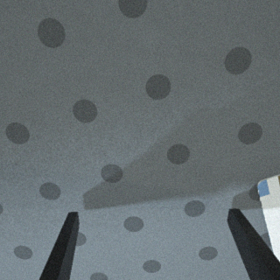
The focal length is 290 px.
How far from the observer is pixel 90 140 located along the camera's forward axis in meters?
0.117

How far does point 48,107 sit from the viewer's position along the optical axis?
11.1cm

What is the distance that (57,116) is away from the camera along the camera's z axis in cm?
11.2

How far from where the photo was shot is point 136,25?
0.100 meters

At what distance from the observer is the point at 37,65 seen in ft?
0.343

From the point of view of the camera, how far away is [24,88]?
0.108 metres

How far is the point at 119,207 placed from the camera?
0.429ft

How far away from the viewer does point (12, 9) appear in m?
0.097

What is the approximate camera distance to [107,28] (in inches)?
3.93
